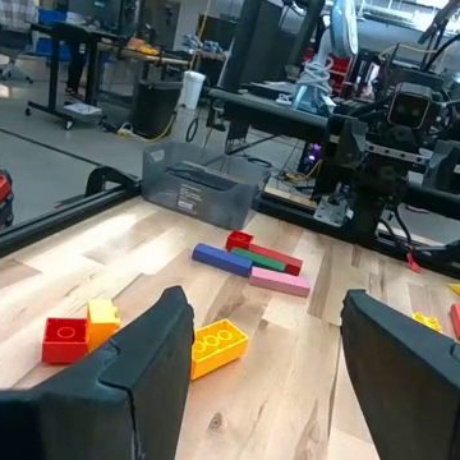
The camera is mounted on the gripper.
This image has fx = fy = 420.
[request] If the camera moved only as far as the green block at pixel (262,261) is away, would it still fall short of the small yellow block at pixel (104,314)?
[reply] no
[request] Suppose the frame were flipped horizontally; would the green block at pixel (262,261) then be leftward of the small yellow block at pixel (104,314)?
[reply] yes
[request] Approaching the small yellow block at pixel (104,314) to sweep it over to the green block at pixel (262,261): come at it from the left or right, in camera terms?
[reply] left
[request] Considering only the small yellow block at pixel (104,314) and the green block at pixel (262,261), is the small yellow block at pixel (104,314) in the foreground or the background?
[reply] the foreground
